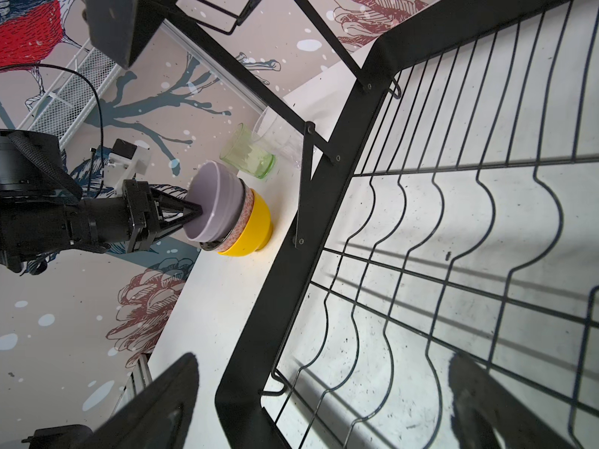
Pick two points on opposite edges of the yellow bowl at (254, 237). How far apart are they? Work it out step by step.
True span ~ 8.9 cm
Opposite edges: (238, 256), (266, 204)
Span in pixels = sqrt((266 - 238)**2 + (256 - 204)**2) = 59 px
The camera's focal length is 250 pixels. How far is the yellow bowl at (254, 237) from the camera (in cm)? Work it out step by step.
Distance from the camera = focal length * true span / span in pixels = 250 * 8.9 / 59 = 37.7 cm
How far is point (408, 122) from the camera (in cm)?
29.4
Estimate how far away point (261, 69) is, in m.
0.700
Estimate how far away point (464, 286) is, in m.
0.168
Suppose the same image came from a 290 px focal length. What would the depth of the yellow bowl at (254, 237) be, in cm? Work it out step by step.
Distance from the camera = focal length * true span / span in pixels = 290 * 8.9 / 59 = 43.7 cm
